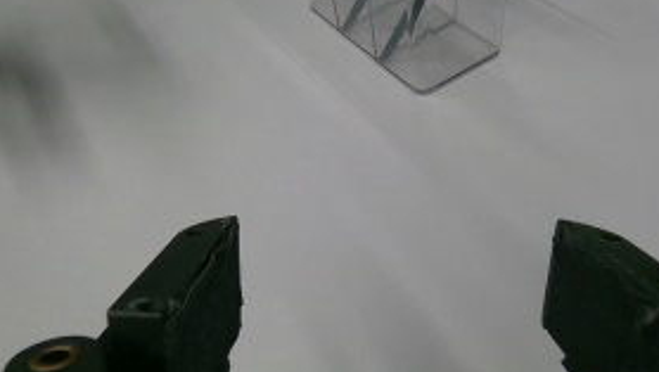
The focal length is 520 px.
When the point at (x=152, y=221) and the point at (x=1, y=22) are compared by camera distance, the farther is the point at (x=1, y=22).
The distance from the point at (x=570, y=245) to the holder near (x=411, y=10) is one hundred eighty-three millimetres.
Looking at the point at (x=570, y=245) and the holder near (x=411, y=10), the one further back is the holder near (x=411, y=10).
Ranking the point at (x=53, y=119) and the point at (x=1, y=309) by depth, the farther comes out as the point at (x=53, y=119).
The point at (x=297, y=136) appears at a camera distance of two hundred seventy-nine millimetres.
